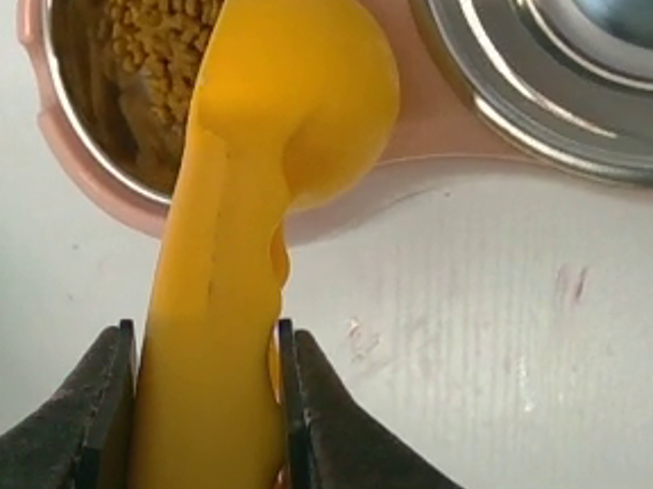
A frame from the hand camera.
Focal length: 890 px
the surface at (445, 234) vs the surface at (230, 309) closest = The surface at (230, 309)
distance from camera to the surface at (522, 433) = 32 cm
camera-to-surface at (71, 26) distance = 31 cm
